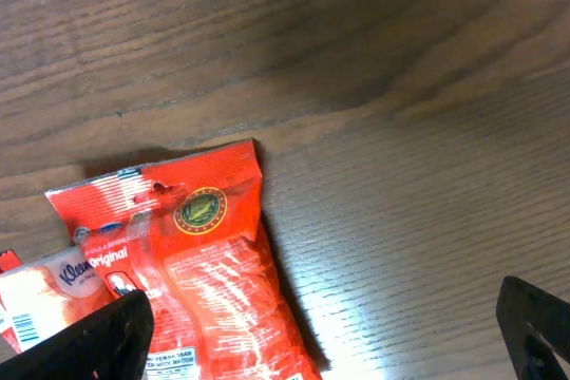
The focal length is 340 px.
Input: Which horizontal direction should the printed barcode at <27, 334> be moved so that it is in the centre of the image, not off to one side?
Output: Right.
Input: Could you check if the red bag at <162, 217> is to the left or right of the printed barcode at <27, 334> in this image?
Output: Right.
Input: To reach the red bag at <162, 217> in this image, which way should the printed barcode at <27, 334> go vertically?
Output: Up.
